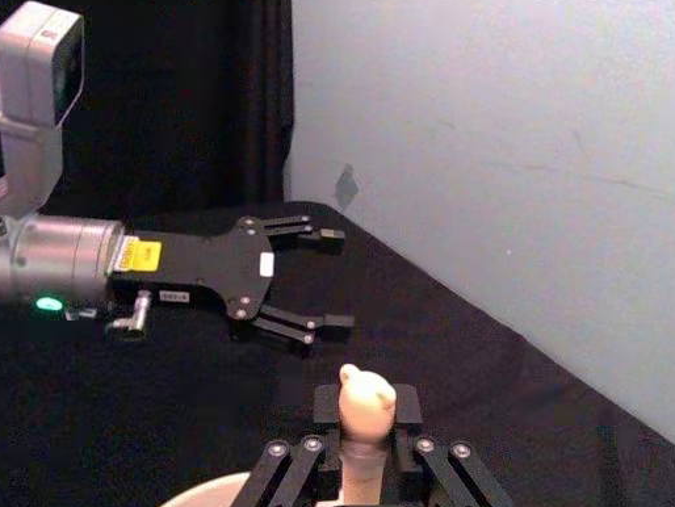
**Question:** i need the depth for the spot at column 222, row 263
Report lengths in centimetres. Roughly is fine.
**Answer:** Somewhere near 33 centimetres.

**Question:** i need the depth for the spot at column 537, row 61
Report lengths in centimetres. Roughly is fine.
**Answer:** Close to 46 centimetres.

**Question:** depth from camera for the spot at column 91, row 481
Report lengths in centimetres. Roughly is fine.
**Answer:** Roughly 34 centimetres.

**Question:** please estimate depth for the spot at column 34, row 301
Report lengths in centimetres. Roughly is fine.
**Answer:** The depth is 31 centimetres.

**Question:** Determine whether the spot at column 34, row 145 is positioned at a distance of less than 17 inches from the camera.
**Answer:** yes

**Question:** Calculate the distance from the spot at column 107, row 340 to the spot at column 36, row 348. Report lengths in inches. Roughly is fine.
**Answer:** Close to 2 inches.

